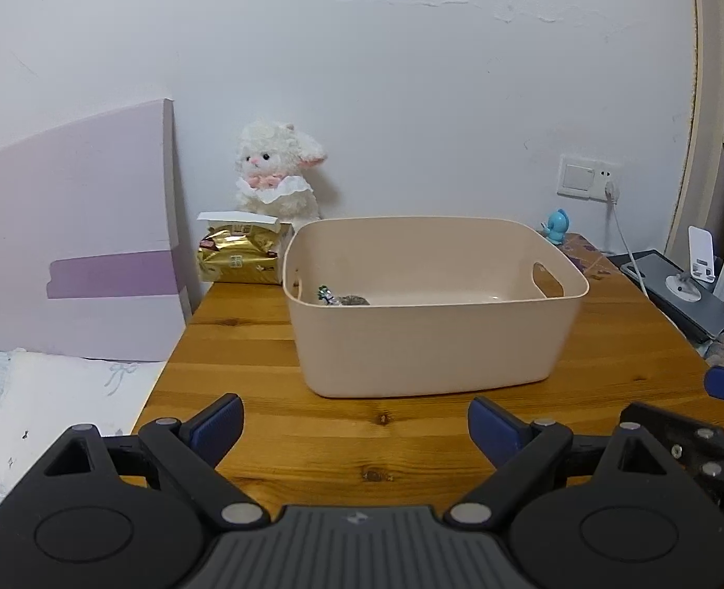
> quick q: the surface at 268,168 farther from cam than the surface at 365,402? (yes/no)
yes
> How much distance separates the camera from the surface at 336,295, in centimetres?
51.8 cm
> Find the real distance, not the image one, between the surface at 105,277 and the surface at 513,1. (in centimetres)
98.9 cm
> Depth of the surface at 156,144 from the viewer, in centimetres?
61.6 cm
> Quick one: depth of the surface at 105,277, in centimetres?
69.1 cm
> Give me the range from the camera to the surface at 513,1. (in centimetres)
54.4 cm
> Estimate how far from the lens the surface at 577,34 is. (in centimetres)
56.8 cm
